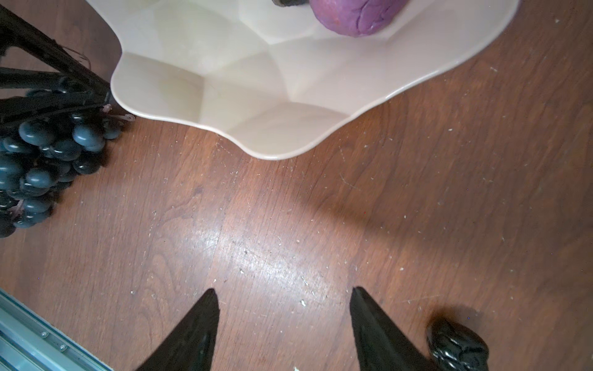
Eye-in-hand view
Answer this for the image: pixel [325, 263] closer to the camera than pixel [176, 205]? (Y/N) Y
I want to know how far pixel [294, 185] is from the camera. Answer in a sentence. The scene depth at pixel [294, 185] is 17.0 centimetres.
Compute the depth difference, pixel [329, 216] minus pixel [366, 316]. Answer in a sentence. With pixel [366, 316] set to zero depth, pixel [329, 216] sits at 8.6 centimetres.
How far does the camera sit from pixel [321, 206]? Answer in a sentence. The z-distance from the camera to pixel [321, 206] is 16.6 centimetres.
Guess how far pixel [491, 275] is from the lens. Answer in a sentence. The estimated depth of pixel [491, 275] from the camera is 14.2 centimetres.
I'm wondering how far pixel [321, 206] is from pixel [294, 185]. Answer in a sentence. The estimated distance from pixel [321, 206] to pixel [294, 185] is 2.7 centimetres.
